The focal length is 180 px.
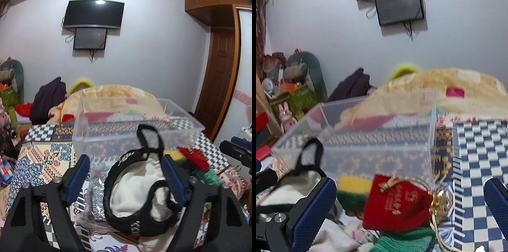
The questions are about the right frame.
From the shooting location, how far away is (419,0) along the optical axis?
118.9 centimetres

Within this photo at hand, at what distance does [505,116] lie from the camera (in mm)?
530

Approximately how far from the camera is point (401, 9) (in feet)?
4.180

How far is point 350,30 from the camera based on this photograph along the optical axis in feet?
5.096

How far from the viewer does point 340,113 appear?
14.84 inches

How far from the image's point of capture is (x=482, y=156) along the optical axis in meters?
0.227

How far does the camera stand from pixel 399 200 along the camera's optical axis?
163 millimetres

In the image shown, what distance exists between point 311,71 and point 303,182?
5.774ft

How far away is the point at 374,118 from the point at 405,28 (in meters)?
1.371

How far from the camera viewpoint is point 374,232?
17.5cm

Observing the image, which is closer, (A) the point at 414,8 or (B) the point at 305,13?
(A) the point at 414,8

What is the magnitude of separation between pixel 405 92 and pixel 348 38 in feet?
5.134

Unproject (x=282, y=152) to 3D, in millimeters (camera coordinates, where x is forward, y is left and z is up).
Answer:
(249, 160, -39)

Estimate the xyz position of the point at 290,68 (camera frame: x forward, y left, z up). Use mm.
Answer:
(1730, 1038, 641)

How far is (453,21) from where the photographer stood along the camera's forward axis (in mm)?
1258

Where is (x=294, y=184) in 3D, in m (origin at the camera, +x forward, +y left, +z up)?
(0.212, 0.121, -0.077)

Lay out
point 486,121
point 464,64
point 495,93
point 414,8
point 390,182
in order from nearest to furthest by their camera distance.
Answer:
point 390,182, point 486,121, point 495,93, point 414,8, point 464,64

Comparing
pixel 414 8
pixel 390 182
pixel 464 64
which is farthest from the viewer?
pixel 464 64

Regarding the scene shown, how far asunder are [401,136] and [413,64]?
1.391 metres

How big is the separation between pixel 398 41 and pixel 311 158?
4.983 ft

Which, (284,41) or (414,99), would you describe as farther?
(284,41)

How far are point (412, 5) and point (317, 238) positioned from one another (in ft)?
5.202

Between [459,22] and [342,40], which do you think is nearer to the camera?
[459,22]
